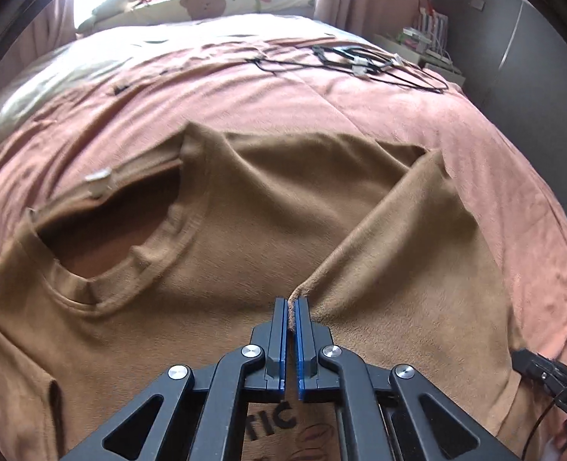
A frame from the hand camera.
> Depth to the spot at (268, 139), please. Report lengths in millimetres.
160 mm.
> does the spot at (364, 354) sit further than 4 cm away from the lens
Yes.
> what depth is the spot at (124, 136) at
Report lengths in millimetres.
174 mm.
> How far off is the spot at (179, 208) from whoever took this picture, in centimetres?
14.0 cm.
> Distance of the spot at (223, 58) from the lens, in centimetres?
29.1 cm.
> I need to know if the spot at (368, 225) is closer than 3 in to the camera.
No.
